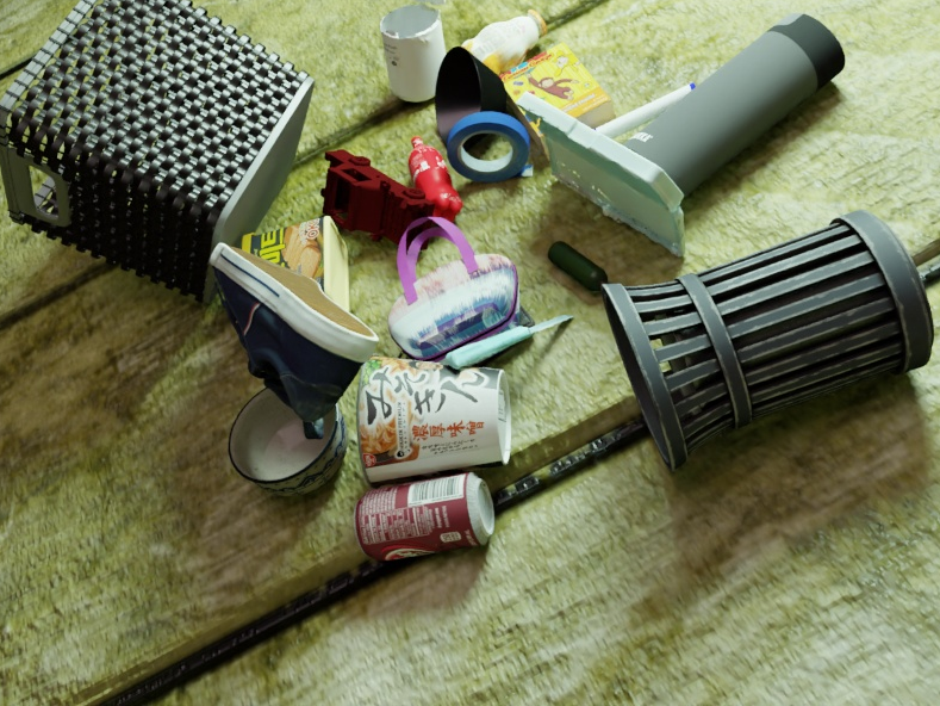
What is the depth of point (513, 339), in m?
1.021
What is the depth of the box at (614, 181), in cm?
109.5
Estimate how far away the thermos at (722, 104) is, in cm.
112.5
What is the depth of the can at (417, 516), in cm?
96.3
